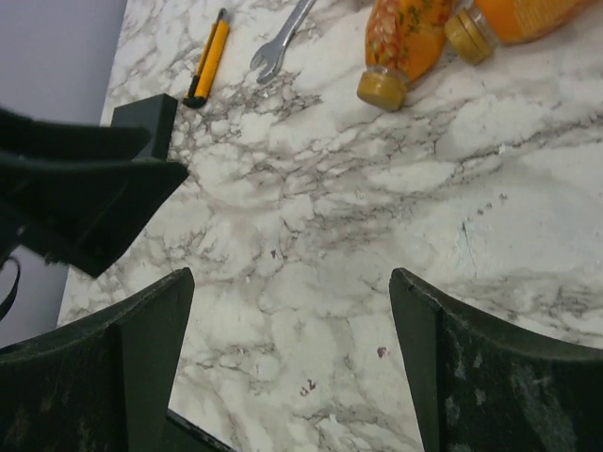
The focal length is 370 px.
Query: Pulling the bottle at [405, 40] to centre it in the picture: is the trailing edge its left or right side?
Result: right
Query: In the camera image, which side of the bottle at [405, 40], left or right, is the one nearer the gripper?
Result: left
